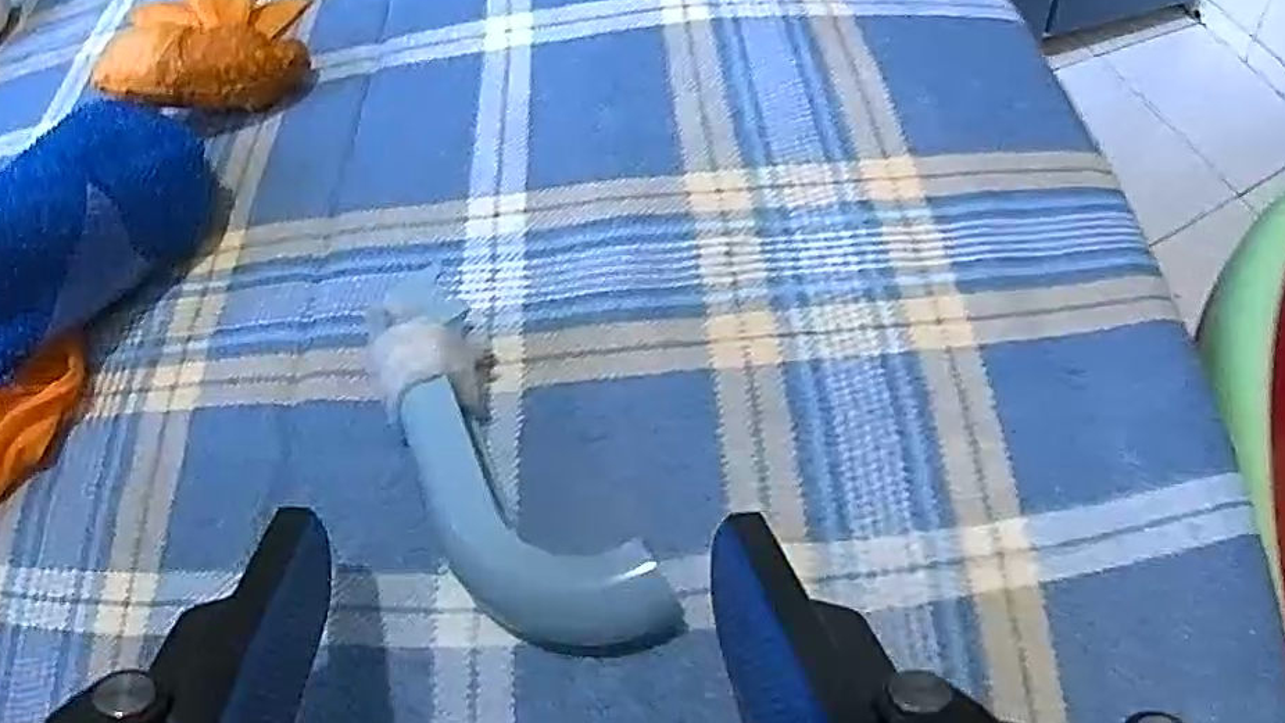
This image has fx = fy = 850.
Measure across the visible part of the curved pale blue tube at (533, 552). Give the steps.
Physical size ≈ 4.8 cm
Endpoints: (408, 447), (644, 645)
Apparent size = √((644 - 408)² + (645 - 447)²) = 308 px
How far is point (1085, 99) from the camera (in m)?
0.93
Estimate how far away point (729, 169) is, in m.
0.18
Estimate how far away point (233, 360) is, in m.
0.17
